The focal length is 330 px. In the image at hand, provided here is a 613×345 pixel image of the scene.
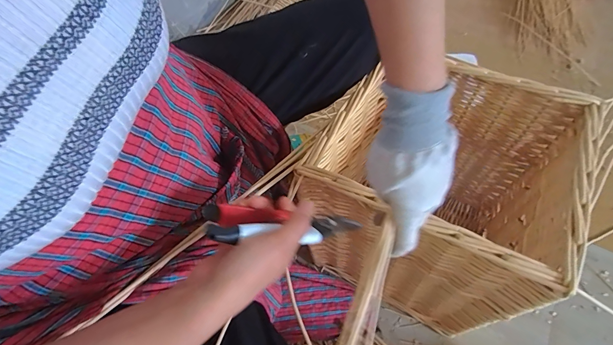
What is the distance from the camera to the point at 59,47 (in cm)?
18.5

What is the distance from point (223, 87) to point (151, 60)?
22.4cm

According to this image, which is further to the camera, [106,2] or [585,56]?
[585,56]

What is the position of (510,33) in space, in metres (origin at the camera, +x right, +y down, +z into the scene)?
(0.678, -0.461, 1.100)

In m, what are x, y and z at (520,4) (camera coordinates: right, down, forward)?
(0.748, -0.590, 1.161)

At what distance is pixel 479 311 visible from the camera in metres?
0.482

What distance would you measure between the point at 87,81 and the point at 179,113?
0.538ft

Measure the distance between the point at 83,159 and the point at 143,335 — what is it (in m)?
0.132

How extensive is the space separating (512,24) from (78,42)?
1269mm

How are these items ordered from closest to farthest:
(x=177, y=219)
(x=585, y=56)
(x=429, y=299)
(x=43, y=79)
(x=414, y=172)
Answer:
(x=43, y=79)
(x=414, y=172)
(x=177, y=219)
(x=429, y=299)
(x=585, y=56)

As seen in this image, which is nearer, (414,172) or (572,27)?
(414,172)

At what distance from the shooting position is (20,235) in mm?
189

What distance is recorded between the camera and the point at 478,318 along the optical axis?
49.9cm

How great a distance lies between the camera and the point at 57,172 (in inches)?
7.67

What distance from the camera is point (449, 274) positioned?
44.9 centimetres

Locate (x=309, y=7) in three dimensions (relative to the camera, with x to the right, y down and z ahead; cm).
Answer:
(0.4, -24.8, 49.7)

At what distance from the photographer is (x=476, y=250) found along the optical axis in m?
0.368

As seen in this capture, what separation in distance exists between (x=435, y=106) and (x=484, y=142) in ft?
1.324

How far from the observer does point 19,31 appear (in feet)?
0.549

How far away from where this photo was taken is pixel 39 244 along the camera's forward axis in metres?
0.209

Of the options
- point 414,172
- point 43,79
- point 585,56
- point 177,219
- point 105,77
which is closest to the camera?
point 43,79

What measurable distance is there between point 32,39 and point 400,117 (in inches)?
9.61
